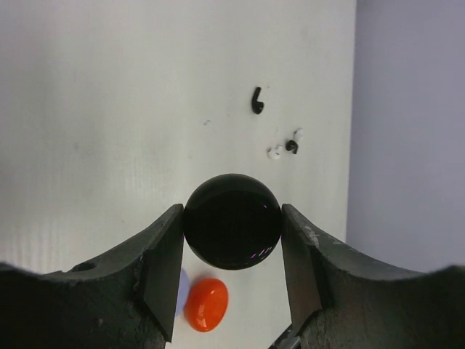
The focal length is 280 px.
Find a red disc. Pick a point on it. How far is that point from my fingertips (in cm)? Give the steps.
Where the fingertips would meet: pixel (232, 210), depth ≈ 14.9 cm
Red disc: pixel (207, 301), depth ≈ 25.9 cm
Ahead = object depth - fingertip depth = 25.9 - 14.9 = 11.0 cm
Right of the fingertips ≈ -2.5 cm
Down from the fingertips ≈ 9.8 cm
Total distance = √(ahead² + right² + down²) = √(11.0² + (-2.5)² + 9.8²) = 14.9 cm
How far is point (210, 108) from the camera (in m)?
0.27
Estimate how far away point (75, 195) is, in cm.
17.8
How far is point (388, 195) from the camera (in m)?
0.69
